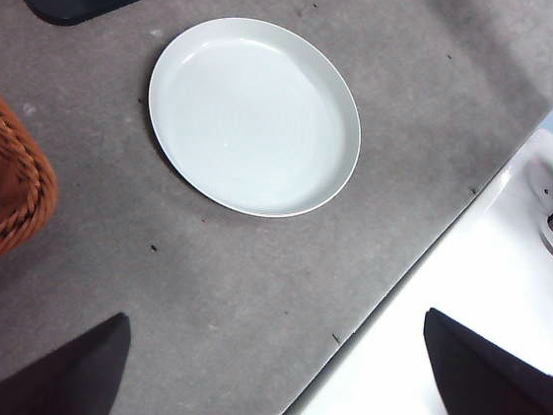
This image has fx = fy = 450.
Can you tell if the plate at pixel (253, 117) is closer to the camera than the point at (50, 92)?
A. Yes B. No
B
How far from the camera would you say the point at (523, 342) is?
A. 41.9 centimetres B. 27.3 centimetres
A
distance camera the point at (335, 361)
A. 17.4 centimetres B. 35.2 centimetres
B
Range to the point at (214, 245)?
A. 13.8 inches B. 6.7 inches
A
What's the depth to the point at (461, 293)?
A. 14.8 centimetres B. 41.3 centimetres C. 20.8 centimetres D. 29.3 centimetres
B
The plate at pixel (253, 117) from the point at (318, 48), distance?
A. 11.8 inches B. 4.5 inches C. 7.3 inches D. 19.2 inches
B
